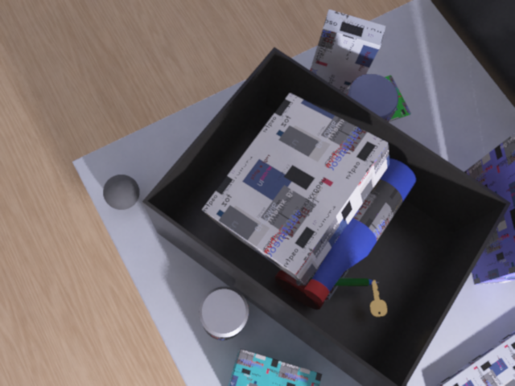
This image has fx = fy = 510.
Query: Depth reading at the bottle @ [363, 228]?
Result: 690 mm
Query: Next, the distance between the box @ [298, 186] and the surface at [431, 314].
Result: 250 mm
Query: I want to know how far the bottle @ [363, 228] is from the ball @ [121, 191].
Result: 369 mm
Query: how far away is the box @ [298, 186] from the camera in this shot
Result: 662 mm
